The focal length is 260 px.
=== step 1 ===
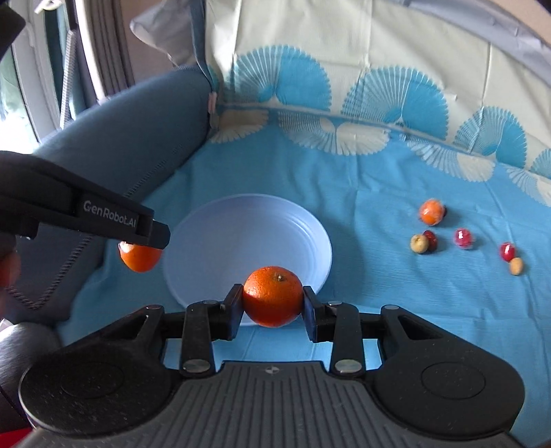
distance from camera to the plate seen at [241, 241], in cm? Roughly 33.0 cm.
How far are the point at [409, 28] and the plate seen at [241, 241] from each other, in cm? Roughly 58.9 cm.
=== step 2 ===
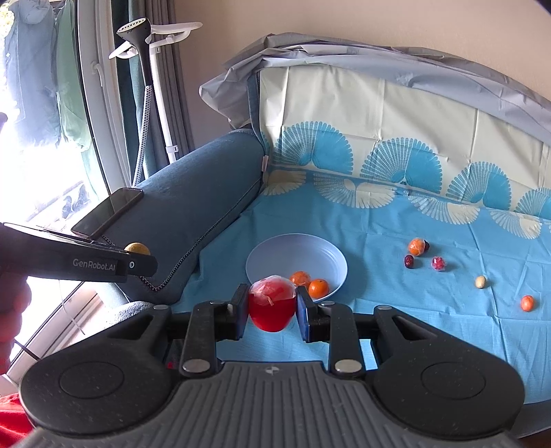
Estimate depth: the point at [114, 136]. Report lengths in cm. Roughly 98.6 cm.
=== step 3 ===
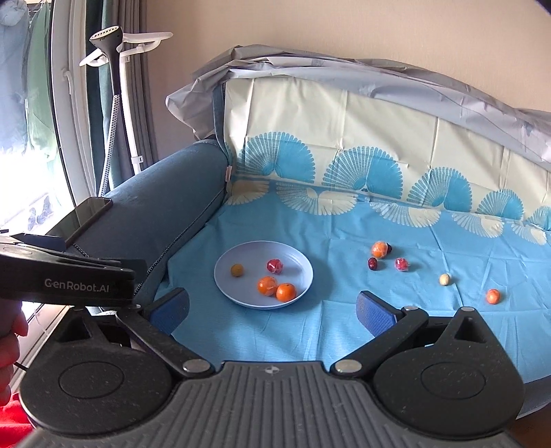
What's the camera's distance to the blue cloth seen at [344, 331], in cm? Roughly 41.0 cm.
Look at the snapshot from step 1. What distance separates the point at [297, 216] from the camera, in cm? Roughly 34.2 cm.
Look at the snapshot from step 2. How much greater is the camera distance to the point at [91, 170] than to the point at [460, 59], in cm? Roughly 75.2 cm.
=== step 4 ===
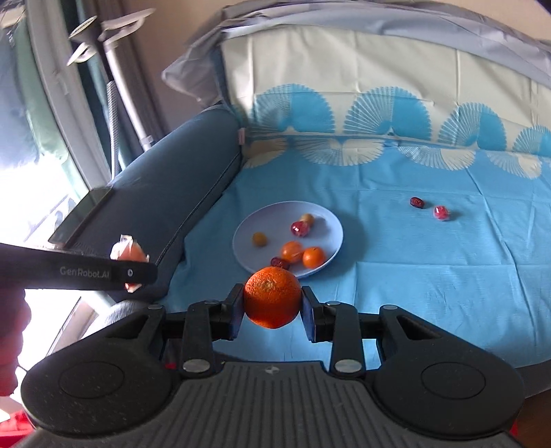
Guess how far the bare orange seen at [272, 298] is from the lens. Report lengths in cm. Roughly 12.4 cm.
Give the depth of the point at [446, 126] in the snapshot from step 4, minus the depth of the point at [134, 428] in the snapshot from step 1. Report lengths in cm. 56.4 cm.
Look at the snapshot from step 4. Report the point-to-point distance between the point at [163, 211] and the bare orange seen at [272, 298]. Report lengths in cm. Roughly 40.1 cm.
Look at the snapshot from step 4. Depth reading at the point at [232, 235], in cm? Roughly 51.4 cm.
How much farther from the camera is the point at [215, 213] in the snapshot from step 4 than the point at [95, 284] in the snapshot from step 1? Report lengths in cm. 31.8 cm.
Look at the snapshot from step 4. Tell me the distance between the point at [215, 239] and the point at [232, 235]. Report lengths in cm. Roughly 3.5 cm.
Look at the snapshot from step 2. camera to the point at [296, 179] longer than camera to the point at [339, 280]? Yes.
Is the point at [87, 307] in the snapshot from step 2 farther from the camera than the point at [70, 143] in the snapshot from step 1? Yes.
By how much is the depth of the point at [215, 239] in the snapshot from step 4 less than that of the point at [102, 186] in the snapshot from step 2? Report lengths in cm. 54.4 cm.
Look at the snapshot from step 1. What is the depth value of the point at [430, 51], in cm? Roughly 40.0 cm.
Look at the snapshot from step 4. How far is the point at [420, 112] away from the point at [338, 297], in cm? Roughly 60.1 cm.
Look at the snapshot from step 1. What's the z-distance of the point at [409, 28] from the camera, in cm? Roughly 38.5 cm.
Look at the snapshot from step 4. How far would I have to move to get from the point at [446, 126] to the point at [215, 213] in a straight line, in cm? Roughly 70.3 cm.
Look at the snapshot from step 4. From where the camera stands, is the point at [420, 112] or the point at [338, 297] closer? The point at [338, 297].
